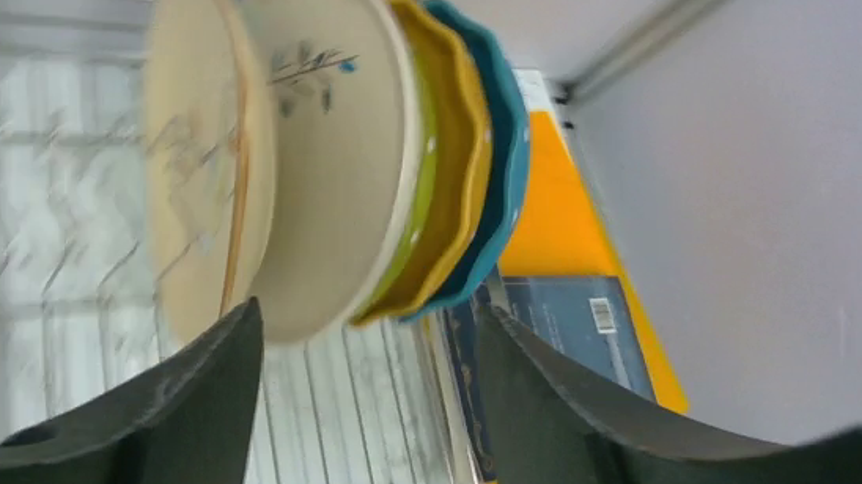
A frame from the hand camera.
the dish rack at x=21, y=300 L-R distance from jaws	left by 8 inches
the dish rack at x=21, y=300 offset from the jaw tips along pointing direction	5 inches
